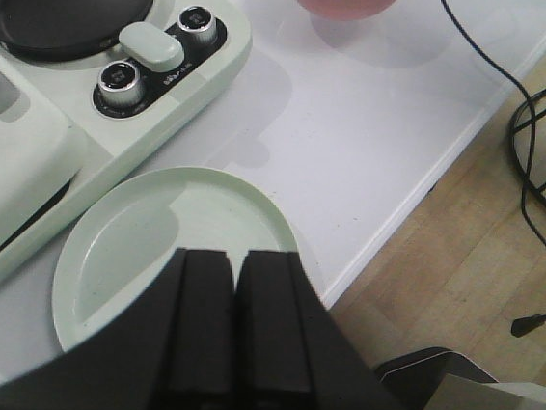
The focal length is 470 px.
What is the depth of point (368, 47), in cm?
47.8
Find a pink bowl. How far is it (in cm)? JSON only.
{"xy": [345, 3], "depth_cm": 41.4}
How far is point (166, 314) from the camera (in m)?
0.08
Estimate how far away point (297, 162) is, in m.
0.42
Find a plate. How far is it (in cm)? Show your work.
Position in the image: (191, 207)
Edges: (53, 283), (263, 194)
Span in the image = √((263 - 53)² + (283 - 194)²) = 228 px
Actual span ≈ 17.1 cm
Distance = focal length × actual span / span in the image = 470 × 17.1 / 228 = 35.3 cm
